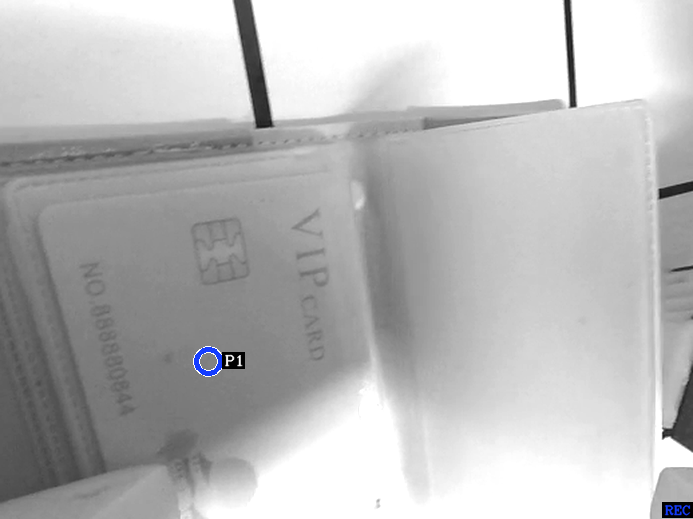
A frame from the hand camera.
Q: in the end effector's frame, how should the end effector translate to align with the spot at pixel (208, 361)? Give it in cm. Left by 4.0 centimetres and up by 1.6 centimetres.
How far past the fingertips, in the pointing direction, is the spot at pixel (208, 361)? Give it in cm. 1.7 centimetres.
